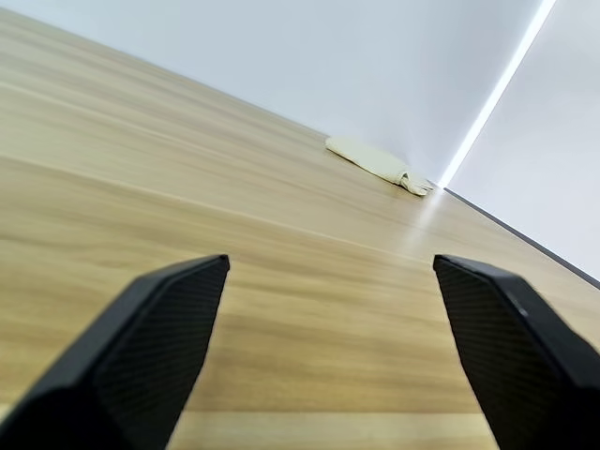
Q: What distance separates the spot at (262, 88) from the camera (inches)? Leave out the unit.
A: 22.7
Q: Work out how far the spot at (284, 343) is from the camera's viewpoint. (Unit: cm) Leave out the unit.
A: 12.5
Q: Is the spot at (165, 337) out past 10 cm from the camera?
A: Nope.
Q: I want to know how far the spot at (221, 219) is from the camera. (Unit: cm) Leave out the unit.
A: 18.7
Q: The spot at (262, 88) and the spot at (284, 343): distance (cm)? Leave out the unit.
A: 57.4
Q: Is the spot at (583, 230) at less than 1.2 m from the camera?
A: Yep.
